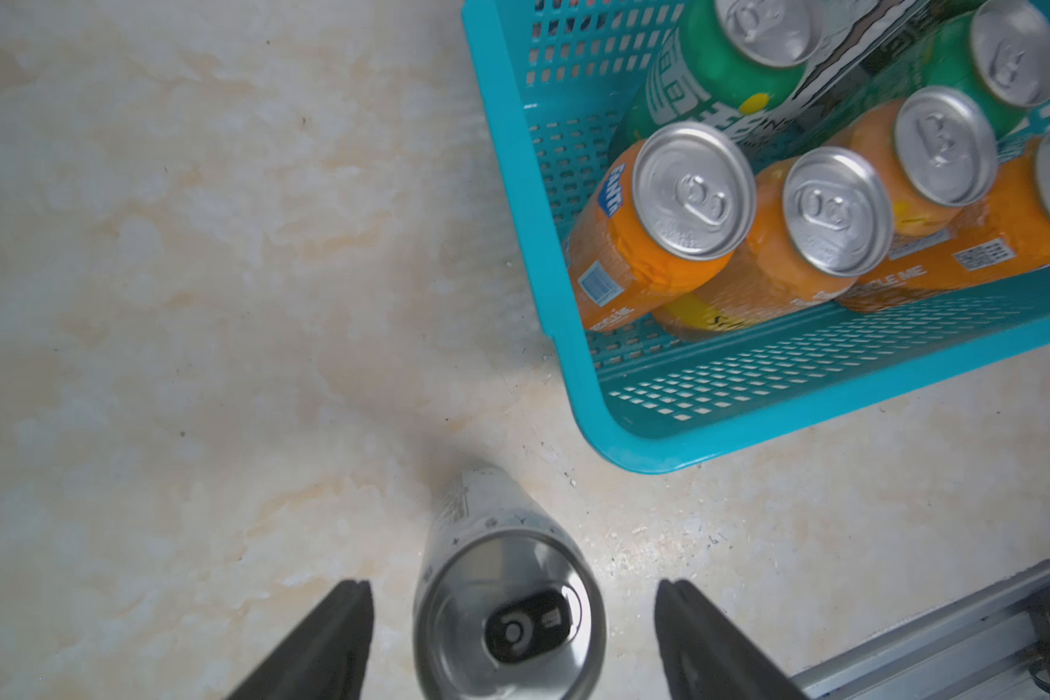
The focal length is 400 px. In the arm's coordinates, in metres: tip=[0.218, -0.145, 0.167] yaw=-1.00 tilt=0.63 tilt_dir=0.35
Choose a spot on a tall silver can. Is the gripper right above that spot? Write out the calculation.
Tall silver can: pixel (508, 622)
Spot straight below the gripper: (492, 563)
Offset right in the image ≈ 0.004 m
Offset up in the image ≈ -0.014 m
Image right, in the arm's axes = (cos(yaw), sin(yaw)) = (cos(-1.00), sin(-1.00)) = (0.540, -0.841)
Image up, in the arm's axes = (-sin(yaw), cos(yaw)) = (0.841, 0.540)
Move = offset right * image right + offset up * image up = 0.004 * (0.540, -0.841) + (-0.014) * (0.841, 0.540) = (-0.010, -0.011) m
Target = tip + move = (0.218, -0.145) + (-0.010, -0.011) = (0.208, -0.156) m
Length of the move = sqrt((-0.010)^2 + (-0.011)^2) = 0.015 m
Lined up (within 0.02 m)? 0.015 < 0.02, so yes
